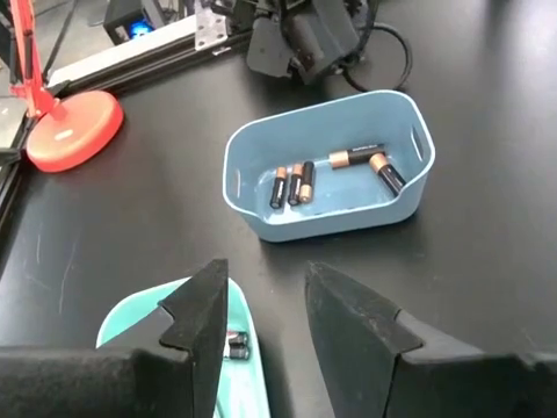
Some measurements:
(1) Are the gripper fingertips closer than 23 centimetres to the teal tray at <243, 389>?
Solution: Yes
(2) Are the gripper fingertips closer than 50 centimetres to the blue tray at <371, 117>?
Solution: Yes
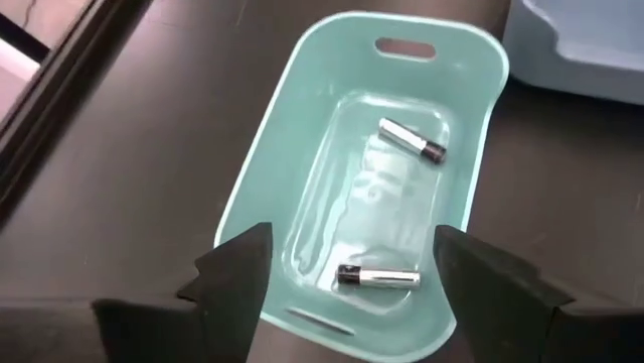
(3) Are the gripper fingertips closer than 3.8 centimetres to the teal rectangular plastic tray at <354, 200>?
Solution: No
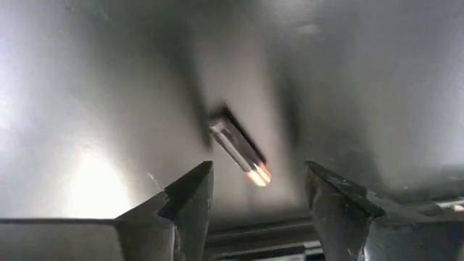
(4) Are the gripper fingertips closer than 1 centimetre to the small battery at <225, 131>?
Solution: No
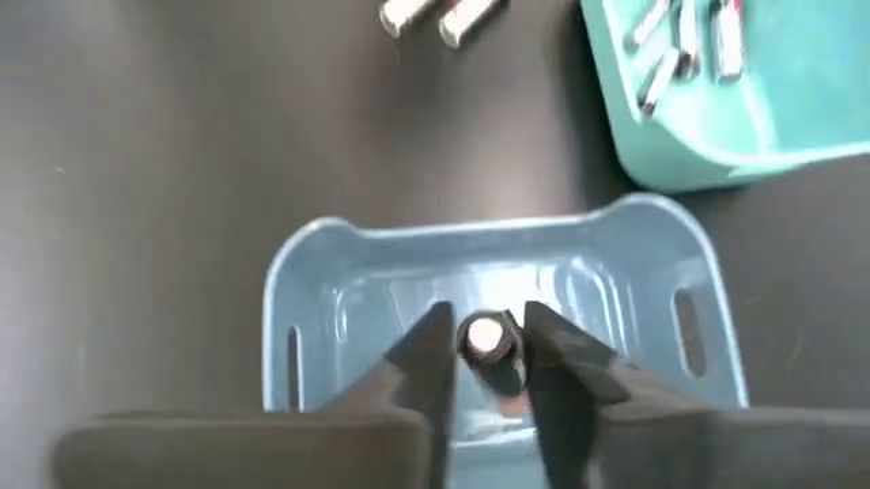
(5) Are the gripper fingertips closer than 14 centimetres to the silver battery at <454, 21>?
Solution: No
